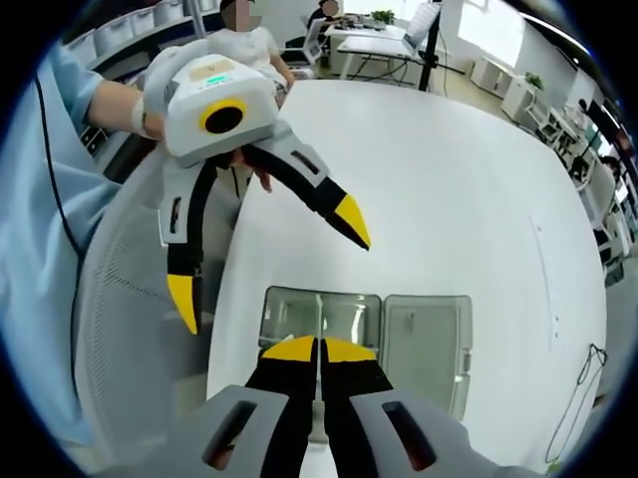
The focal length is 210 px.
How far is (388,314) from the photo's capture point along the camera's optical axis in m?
0.197

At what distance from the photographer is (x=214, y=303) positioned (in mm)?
281

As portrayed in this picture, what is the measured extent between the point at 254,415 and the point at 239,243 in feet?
0.848

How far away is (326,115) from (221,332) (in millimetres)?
455

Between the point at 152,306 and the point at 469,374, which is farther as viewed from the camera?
the point at 152,306

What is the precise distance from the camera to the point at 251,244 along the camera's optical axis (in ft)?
0.914

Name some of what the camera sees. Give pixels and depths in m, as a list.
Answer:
- open lid (430,334): 0.193 m

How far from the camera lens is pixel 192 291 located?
0.127 m

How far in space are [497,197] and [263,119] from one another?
428 mm

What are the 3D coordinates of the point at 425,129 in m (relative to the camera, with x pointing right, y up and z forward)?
(0.237, 0.256, 0.380)

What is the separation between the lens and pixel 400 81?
1.673 meters

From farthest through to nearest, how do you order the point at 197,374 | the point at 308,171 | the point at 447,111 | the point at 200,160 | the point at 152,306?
the point at 447,111, the point at 197,374, the point at 152,306, the point at 308,171, the point at 200,160

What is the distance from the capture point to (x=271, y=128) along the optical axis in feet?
0.436

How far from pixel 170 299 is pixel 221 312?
76 mm

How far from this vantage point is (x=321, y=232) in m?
0.281

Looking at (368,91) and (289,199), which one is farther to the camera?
(368,91)

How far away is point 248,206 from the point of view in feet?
1.004

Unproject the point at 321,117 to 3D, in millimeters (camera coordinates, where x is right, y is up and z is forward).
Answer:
(5, 278, 403)
